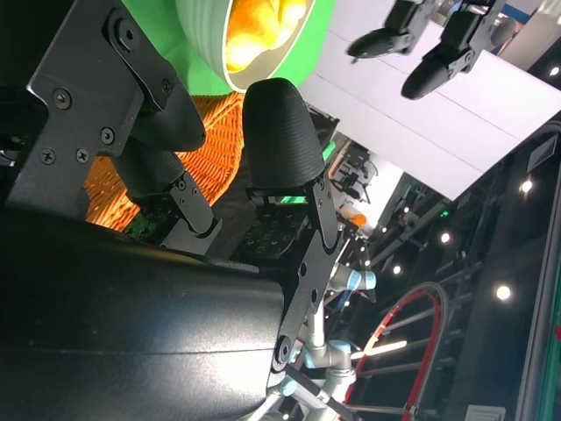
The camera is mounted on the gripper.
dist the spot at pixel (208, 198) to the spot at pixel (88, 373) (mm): 498
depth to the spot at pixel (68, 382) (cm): 5.0
